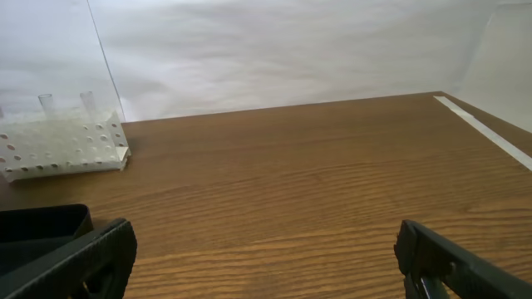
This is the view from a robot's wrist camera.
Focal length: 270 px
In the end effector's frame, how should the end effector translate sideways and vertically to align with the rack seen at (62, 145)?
Left by 31.8 cm; down by 11.6 cm
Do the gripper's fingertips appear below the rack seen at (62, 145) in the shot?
Yes
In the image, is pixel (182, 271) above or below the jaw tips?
Below
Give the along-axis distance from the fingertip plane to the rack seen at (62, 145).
29.3 cm
